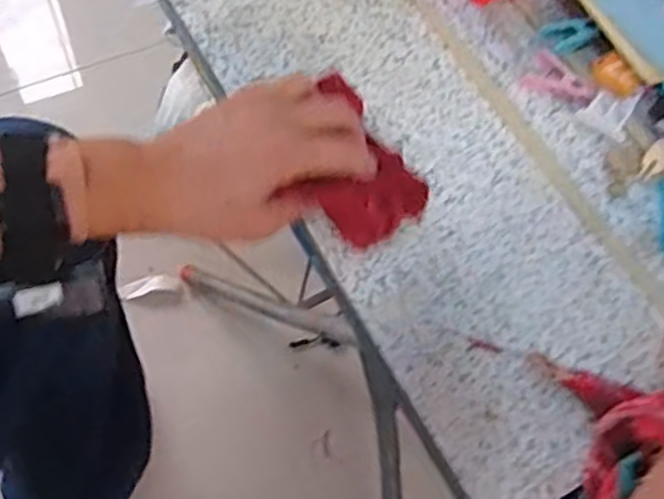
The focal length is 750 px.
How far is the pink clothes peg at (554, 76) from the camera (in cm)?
56.8
